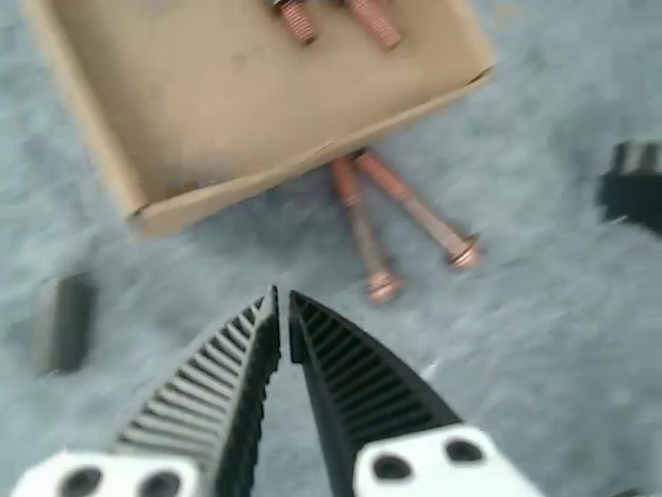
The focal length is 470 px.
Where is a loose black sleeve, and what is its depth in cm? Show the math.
Position in the image: (63, 322)
Edge pixels: (56, 372), (73, 274)
Size in the image = √((73 - 56)² + (372 - 274)²) = 99 px
Real size ≈ 3.5 cm
Distance from the camera = focal length · real size / size in the image = 470 · 3.5 / 99 = 16.6 cm
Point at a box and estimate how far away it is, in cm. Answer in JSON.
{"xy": [229, 105], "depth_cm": 19.8}
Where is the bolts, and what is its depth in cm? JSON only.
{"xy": [361, 239], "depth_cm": 20.4}
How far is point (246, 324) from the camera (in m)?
0.115
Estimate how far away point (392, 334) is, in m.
0.208
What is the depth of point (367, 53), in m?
0.212
